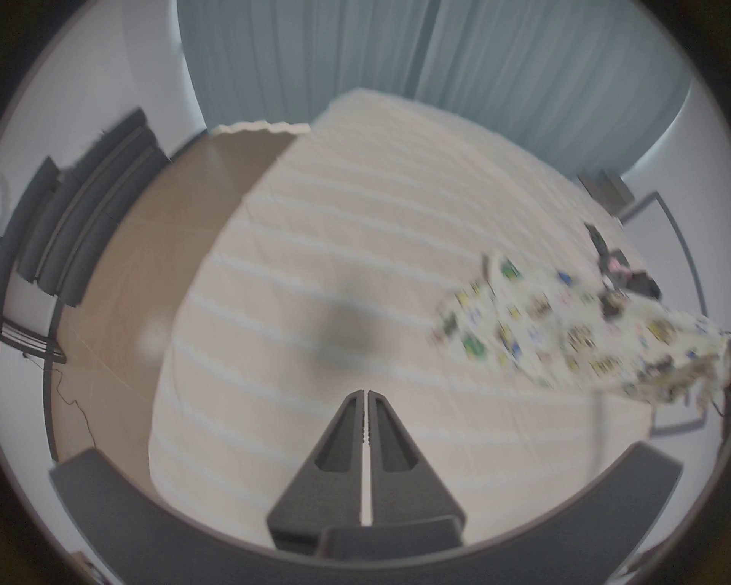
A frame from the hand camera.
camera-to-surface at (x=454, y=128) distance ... 63.6 cm
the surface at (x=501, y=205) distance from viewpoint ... 43.5 cm
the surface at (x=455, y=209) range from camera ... 39.4 cm
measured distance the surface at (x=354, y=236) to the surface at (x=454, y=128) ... 78.1 cm
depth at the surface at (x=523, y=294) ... 33.2 cm
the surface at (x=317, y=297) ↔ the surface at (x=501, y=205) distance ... 52.0 cm
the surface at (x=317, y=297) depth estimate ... 27.9 cm
